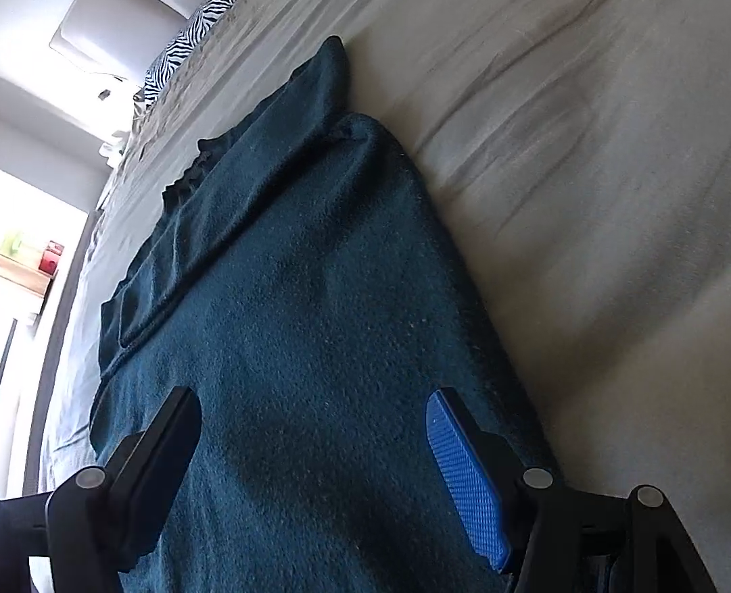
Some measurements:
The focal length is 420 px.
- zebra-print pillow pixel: (190,34)
